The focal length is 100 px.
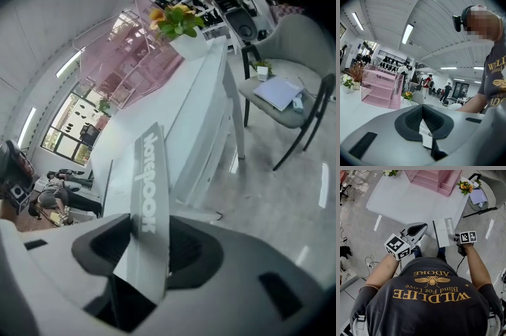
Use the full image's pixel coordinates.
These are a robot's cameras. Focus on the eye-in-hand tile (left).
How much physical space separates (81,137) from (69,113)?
2001 mm

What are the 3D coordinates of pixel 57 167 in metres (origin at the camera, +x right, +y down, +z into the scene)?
(-4.439, -0.017, 2.534)

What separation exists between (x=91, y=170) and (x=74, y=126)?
6.827 ft

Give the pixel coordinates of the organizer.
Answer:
(135,66)

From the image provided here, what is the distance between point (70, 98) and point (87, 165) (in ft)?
9.943

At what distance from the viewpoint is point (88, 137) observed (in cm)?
226.5

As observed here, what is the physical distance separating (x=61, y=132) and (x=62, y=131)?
0.204 feet

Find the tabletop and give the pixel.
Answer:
(167, 118)

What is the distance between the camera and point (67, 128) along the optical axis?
2.617 metres

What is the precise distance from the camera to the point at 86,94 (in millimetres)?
2753

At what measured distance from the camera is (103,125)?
282.9 centimetres

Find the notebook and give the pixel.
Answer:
(148, 171)

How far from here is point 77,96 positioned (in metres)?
2.501

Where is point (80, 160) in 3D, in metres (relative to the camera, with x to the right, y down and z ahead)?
(-3.772, -0.344, 3.332)

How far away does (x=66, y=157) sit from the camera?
2.843 m

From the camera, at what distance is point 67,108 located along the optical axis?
2373 mm

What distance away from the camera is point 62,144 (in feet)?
8.596
